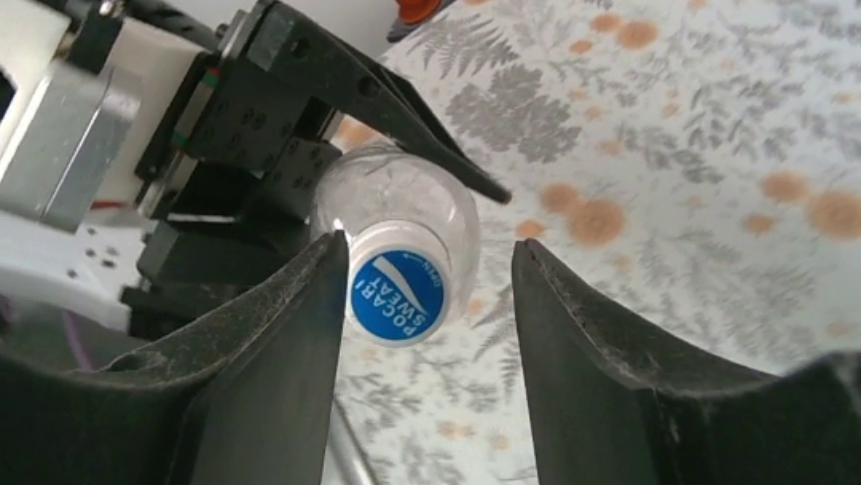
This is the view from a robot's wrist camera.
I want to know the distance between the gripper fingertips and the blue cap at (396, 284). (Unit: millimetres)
18
